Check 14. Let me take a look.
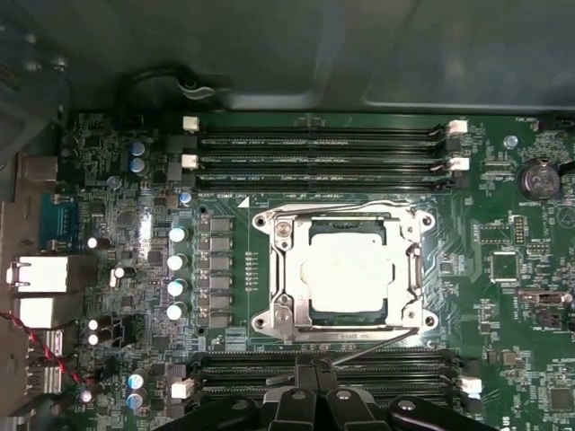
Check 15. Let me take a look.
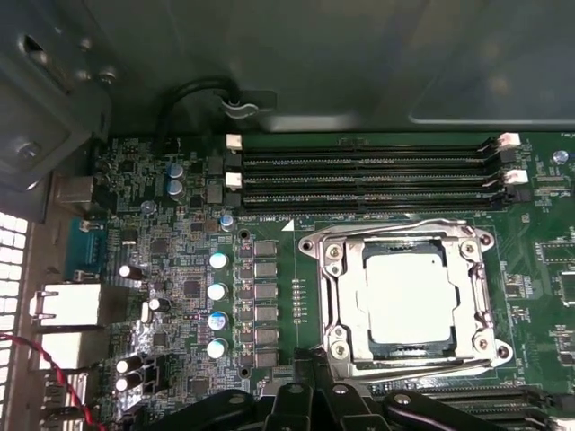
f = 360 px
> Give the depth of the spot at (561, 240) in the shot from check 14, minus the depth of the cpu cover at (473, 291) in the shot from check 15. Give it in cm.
3cm
